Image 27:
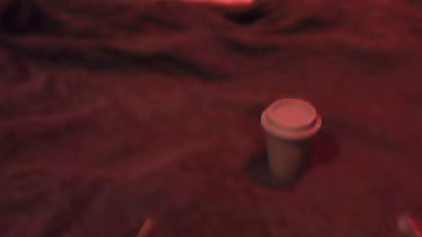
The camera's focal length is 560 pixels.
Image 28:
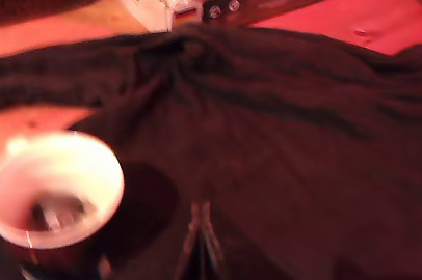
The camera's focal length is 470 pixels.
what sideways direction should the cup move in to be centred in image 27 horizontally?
left
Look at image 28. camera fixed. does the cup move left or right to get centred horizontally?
right
